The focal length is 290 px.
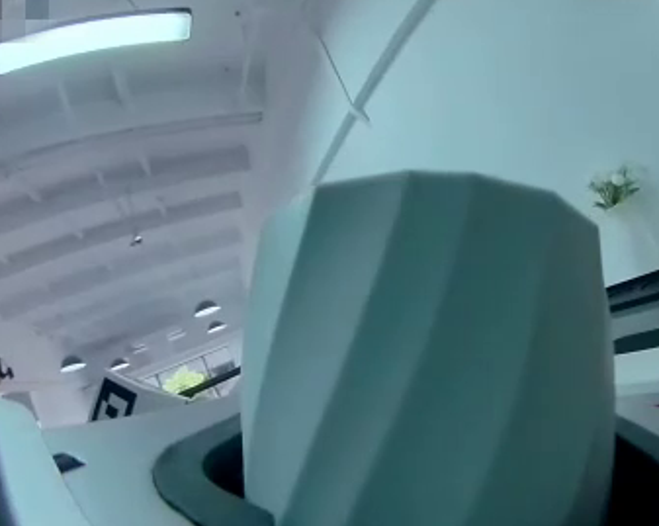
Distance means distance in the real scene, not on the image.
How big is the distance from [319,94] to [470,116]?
122.8cm

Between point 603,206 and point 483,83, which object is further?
point 483,83

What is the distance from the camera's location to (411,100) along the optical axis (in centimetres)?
123.0

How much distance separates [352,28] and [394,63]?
38.6cm

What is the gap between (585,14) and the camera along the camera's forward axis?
45.6 cm

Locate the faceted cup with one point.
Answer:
(429, 438)

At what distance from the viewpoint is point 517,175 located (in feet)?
2.841

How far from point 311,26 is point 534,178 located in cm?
180.9

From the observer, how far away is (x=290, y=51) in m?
2.090

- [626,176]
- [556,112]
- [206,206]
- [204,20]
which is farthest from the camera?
[206,206]

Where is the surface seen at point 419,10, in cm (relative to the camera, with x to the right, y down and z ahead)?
(30.5, -108.2, 97.3)

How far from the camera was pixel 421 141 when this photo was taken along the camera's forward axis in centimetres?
125.9

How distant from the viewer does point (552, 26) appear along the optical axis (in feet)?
1.840

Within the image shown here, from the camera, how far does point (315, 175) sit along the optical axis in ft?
7.469

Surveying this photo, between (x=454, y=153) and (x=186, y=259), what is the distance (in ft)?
16.354

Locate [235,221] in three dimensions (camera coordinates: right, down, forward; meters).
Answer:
(-1.610, -0.674, 5.213)

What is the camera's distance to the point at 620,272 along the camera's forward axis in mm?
602

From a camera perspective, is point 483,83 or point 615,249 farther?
point 483,83
